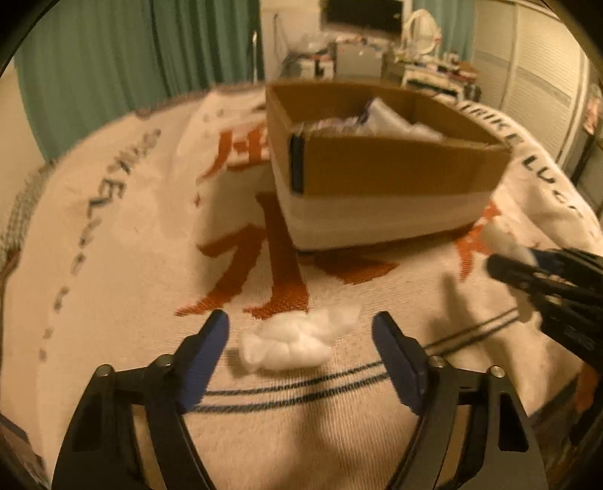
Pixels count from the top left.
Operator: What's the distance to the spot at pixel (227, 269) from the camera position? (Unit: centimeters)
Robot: Roughly 18.9 centimeters
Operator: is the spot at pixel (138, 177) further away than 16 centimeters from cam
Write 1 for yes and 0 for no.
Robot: 1
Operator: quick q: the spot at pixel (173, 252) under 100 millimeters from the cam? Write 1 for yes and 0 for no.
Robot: 0
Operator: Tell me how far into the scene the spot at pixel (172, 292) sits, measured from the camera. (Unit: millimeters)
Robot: Roughly 163 millimeters
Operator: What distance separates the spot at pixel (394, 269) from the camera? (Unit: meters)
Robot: Roughly 0.179 meters
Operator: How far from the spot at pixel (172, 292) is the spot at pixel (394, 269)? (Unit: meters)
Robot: Roughly 0.179 meters
